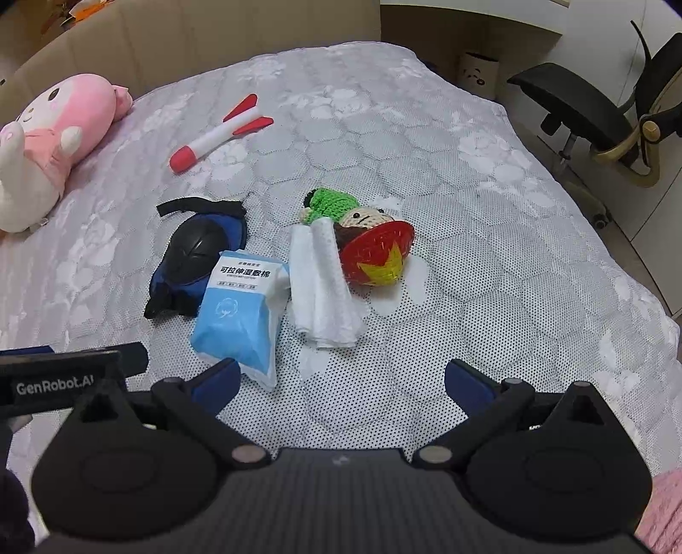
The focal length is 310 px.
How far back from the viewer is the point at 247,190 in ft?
1.231

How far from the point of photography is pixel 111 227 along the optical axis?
367 millimetres

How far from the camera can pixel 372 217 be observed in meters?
0.255

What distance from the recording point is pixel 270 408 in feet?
0.780

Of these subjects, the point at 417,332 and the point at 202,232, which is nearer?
the point at 417,332

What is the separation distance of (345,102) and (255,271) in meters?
0.393

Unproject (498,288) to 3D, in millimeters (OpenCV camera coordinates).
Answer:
(154, 1, 282)

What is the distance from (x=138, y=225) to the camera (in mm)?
364

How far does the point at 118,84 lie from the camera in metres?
0.621

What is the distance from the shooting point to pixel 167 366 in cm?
26.0

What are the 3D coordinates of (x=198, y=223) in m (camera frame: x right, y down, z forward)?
(-0.153, -0.069, 0.314)

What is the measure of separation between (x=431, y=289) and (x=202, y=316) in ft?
0.658

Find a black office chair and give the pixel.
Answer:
(597, 115)

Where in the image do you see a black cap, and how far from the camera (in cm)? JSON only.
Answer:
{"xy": [198, 252], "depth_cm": 29.4}

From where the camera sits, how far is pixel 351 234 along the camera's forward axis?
24.3cm

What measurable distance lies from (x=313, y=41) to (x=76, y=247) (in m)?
0.806

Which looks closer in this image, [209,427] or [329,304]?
[209,427]

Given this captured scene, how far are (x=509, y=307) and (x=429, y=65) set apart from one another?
1.605 m

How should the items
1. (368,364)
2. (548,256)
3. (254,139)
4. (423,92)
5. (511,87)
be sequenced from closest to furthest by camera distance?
(368,364)
(548,256)
(254,139)
(423,92)
(511,87)

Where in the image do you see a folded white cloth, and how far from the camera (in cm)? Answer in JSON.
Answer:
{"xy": [324, 286], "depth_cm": 24.4}
